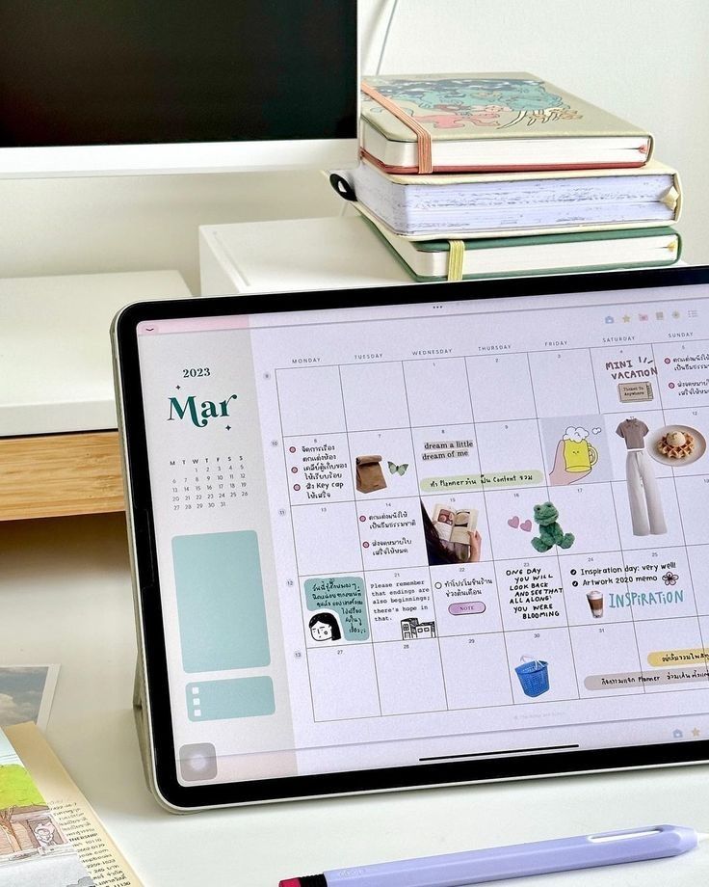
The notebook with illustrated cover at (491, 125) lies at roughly 33.6 in from the camera.
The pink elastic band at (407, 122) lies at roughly 33.6 in from the camera.
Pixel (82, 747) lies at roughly 27.1 in from the camera.
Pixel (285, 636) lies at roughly 25.9 in from the camera.
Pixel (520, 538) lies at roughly 26.6 in from the camera.
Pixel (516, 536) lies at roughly 26.6 in from the camera.
